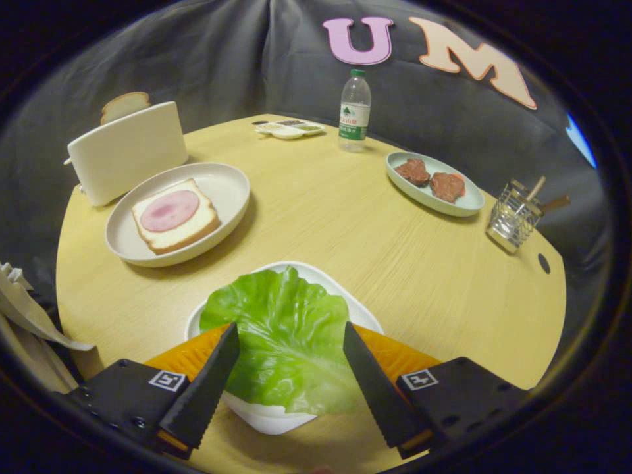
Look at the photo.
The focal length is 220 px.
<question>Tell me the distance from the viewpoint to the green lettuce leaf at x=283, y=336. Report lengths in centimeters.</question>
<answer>about 14.6 cm</answer>
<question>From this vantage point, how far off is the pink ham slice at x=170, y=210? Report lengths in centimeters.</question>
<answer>about 22.5 cm</answer>
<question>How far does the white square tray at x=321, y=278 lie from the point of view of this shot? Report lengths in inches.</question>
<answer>about 7.9 in</answer>
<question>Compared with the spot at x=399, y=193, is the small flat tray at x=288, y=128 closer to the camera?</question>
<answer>nope</answer>
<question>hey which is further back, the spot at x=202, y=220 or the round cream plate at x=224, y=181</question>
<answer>the round cream plate at x=224, y=181</answer>
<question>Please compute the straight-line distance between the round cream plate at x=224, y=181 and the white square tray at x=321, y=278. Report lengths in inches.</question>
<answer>about 8.9 in</answer>
